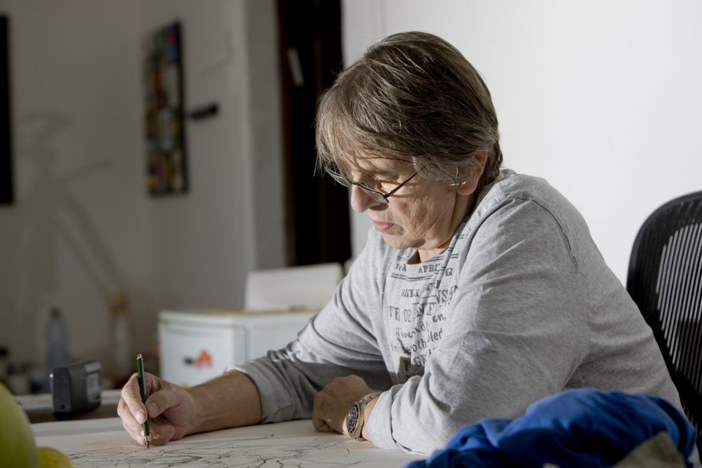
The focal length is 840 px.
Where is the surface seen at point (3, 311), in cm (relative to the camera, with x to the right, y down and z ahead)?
(-195, 44, 473)

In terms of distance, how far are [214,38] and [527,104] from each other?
249 cm

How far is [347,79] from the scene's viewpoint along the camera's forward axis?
4.06 ft

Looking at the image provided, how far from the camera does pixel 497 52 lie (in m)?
2.28

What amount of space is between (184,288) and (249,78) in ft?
4.28

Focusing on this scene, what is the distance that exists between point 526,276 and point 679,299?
1.21ft

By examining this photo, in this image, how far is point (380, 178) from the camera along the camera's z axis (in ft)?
4.04

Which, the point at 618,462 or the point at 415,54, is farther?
the point at 415,54

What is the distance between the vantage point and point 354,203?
4.12 ft

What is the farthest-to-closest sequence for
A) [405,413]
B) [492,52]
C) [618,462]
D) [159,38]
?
[159,38], [492,52], [405,413], [618,462]

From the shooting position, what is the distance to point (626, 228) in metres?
1.83

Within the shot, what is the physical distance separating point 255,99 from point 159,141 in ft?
3.26

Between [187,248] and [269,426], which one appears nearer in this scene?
[269,426]

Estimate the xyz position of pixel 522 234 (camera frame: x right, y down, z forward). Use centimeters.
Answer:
(23, 0, 111)

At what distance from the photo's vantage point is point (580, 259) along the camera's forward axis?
112 cm

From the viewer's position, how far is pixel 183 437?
1.28m

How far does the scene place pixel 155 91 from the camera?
4852 millimetres

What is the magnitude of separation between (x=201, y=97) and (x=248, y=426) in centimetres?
328

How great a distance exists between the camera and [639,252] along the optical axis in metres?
1.38

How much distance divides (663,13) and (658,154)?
0.28 metres

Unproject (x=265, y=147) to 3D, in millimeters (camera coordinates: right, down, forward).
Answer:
(-413, -418, 4090)

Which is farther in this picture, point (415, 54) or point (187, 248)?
point (187, 248)

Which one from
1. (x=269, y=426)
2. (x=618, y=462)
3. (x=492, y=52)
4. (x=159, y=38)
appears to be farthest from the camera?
(x=159, y=38)
